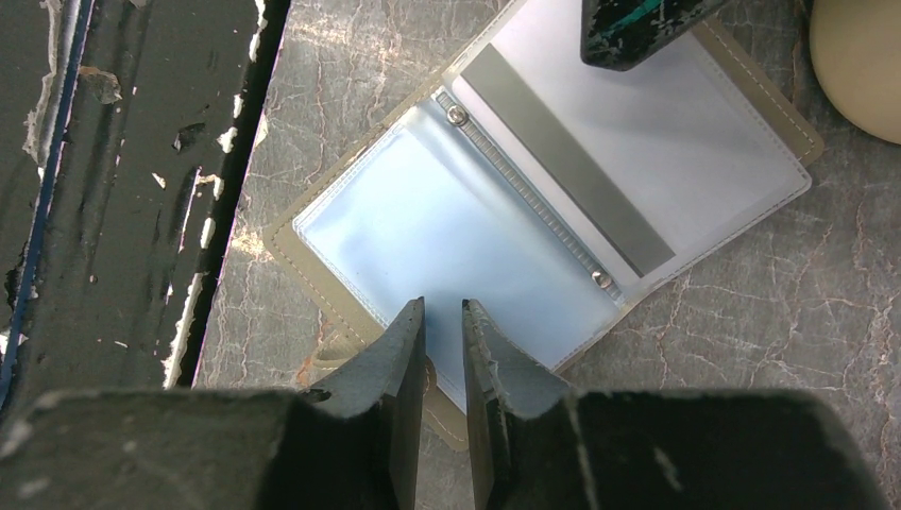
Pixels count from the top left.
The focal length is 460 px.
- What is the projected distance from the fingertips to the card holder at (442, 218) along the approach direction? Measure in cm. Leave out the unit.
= 2.4
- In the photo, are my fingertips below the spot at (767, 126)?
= yes
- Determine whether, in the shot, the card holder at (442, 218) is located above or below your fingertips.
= above
